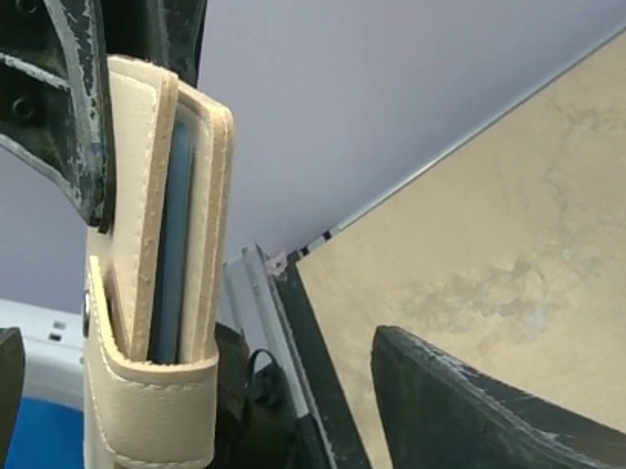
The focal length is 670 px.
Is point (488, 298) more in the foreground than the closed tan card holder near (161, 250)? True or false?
False.
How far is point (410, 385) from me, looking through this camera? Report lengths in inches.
The depth is 4.4 in.
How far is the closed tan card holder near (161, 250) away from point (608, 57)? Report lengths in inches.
The distance is about 24.3 in.
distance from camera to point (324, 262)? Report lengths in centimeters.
Around 68.2 cm.
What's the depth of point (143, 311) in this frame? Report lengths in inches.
Its depth is about 5.1 in.
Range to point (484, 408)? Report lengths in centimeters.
Its depth is about 9.1 cm.
